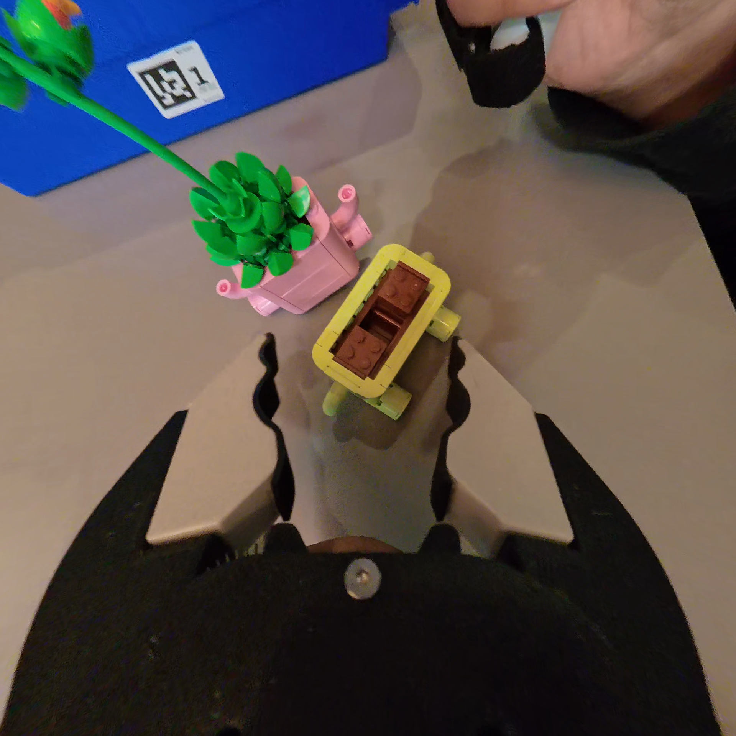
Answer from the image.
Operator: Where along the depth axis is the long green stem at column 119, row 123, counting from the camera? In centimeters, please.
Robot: About 7.5 centimeters from the camera.
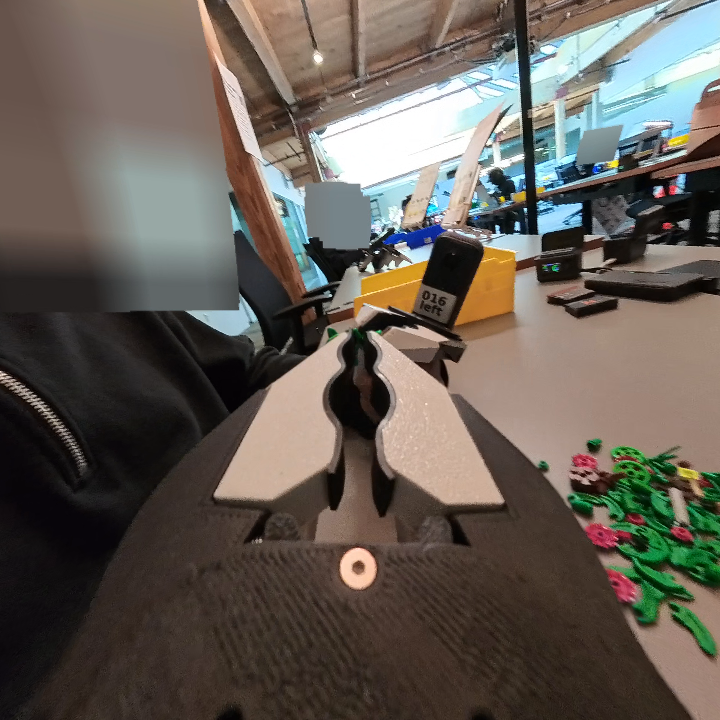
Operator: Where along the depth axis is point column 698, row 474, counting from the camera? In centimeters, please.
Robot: About 19.1 centimeters from the camera.
